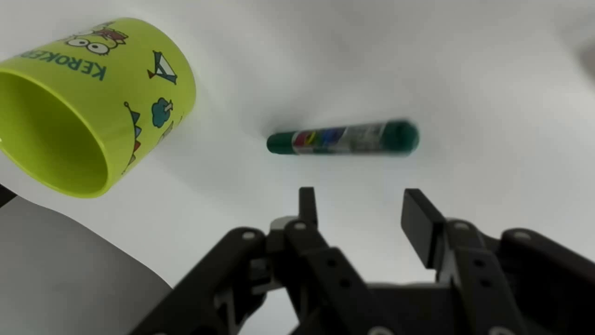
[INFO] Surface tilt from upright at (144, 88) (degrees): 2 degrees
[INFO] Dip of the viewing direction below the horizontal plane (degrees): 48 degrees
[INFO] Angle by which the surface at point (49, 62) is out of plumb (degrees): 2 degrees
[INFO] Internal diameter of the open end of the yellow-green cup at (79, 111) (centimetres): 8 centimetres
